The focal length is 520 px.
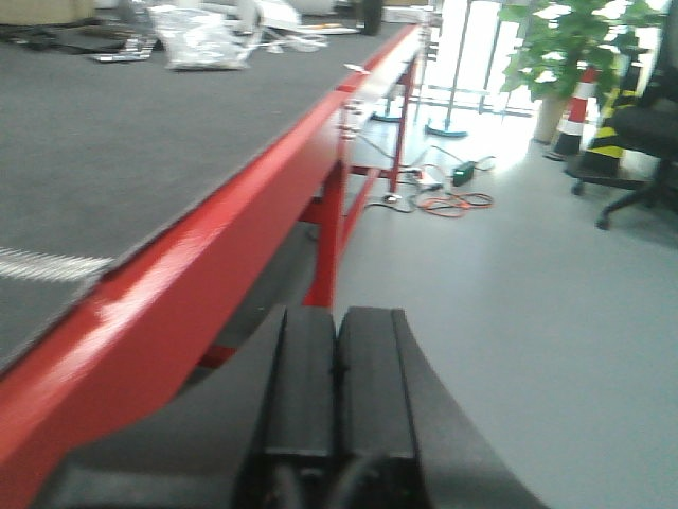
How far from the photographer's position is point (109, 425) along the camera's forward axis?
11.00 inches

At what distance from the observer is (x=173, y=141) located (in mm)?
580

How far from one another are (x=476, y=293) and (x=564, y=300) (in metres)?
0.33

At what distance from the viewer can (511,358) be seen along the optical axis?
5.555 feet

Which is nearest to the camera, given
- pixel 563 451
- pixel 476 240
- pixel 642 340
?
pixel 563 451

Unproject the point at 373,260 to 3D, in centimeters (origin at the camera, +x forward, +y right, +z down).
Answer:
(219.3, 19.2, 12.0)

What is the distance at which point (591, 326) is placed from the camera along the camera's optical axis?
6.178ft

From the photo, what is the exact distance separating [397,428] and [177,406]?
0.110 feet

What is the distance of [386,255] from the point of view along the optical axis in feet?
7.37

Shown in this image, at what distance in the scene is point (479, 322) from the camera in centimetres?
185.7

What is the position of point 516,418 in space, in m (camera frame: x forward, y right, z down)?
(1.479, 0.526, 0.520)

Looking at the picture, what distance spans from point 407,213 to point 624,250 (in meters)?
1.00

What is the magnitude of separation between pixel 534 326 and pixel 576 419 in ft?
1.39

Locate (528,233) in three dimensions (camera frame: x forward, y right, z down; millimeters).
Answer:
(2542, 964, 11)

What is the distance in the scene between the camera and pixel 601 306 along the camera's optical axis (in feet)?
6.54

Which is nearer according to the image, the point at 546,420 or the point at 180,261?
the point at 180,261

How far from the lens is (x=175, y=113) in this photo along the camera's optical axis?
2.245 feet

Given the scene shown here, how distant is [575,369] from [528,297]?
398 mm

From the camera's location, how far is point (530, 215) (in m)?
2.74

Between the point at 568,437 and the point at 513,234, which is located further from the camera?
the point at 513,234

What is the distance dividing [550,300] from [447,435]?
6.962 ft

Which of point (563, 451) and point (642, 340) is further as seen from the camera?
point (642, 340)

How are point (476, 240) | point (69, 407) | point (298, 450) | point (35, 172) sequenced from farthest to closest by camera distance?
1. point (476, 240)
2. point (35, 172)
3. point (69, 407)
4. point (298, 450)
